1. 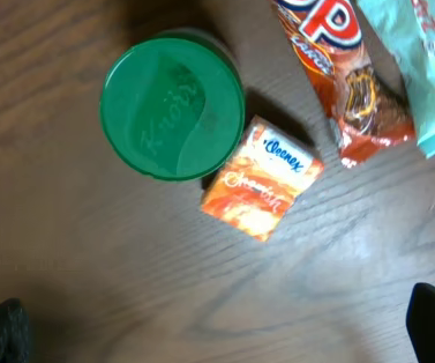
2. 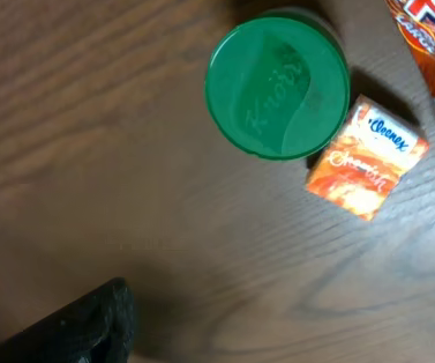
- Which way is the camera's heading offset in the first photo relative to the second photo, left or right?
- Right.
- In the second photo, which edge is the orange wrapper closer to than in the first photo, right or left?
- Right.
